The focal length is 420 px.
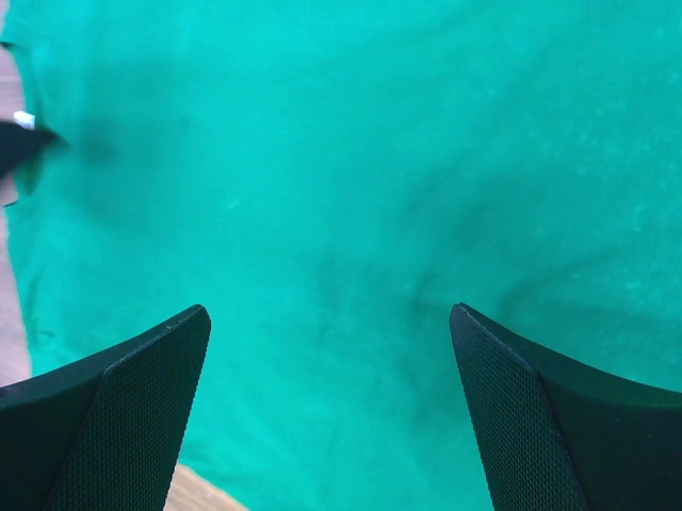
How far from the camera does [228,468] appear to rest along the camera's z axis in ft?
0.986

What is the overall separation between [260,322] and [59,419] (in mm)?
201

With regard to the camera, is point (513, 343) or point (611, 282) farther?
point (611, 282)

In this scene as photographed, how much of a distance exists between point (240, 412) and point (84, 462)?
0.223 meters

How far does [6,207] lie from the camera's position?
44.2cm

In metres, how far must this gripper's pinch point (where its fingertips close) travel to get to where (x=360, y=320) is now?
0.088

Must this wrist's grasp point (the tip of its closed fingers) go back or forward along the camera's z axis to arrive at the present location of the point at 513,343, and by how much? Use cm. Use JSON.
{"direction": "back", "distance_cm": 4.6}

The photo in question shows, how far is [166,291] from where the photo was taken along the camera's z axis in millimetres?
318

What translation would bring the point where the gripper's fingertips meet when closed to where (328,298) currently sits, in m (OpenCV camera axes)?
(-0.003, 0.004, 0.095)

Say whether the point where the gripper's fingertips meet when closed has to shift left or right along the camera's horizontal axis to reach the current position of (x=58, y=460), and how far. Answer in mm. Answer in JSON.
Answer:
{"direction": "left", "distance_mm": 43}

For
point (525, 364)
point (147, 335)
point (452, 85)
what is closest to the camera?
point (525, 364)

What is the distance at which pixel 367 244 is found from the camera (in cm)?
22.8

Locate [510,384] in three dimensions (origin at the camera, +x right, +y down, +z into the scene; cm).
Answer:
(3.8, 2.9, 9.6)

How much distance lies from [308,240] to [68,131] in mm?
277

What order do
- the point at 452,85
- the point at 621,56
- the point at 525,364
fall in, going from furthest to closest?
the point at 452,85
the point at 621,56
the point at 525,364

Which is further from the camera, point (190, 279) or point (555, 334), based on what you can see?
point (190, 279)

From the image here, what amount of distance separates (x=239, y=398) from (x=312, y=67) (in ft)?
0.719

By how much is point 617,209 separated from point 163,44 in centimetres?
30.4

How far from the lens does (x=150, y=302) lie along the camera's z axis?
329 mm

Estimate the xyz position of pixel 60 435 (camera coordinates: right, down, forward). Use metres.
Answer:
(-0.049, 0.031, 0.072)

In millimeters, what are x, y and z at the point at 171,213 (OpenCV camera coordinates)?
(-128, -33, 308)

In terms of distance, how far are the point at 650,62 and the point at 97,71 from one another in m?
0.377

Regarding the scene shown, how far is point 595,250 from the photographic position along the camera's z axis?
0.174m

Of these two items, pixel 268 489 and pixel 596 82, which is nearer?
pixel 596 82

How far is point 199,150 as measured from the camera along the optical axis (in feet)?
0.942

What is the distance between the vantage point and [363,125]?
22.2 cm

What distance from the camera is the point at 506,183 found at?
7.43 inches
